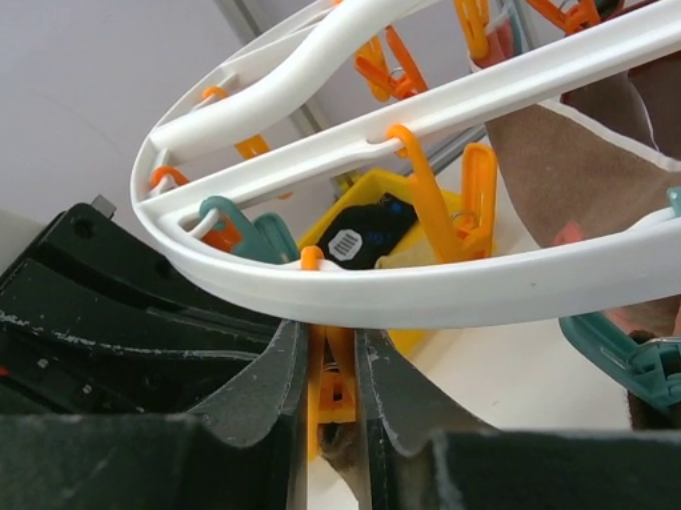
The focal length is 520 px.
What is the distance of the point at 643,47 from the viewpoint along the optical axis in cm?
13.1

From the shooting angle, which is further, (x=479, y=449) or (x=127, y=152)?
(x=127, y=152)

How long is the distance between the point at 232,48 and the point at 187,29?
60mm

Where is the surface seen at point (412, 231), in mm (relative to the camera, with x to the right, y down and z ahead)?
(102, -34, 736)

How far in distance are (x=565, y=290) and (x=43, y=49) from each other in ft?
2.20

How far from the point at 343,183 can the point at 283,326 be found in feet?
2.21

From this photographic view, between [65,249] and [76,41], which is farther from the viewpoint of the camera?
[76,41]

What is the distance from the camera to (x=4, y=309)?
170 mm

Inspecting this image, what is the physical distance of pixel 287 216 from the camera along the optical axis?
81.6 centimetres

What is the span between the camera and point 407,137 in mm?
148

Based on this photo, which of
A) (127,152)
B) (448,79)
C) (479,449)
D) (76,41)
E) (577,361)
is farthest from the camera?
(448,79)

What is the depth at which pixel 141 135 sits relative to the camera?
679 millimetres

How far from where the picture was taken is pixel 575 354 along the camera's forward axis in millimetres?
504

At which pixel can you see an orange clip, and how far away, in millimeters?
[331,397], 136 millimeters

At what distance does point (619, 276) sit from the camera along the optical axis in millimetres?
100

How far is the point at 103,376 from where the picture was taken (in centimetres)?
18.6

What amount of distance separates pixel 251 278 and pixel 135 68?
60.6 cm

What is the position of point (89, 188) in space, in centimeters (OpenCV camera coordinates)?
(-32.7, -8.7, 68.4)
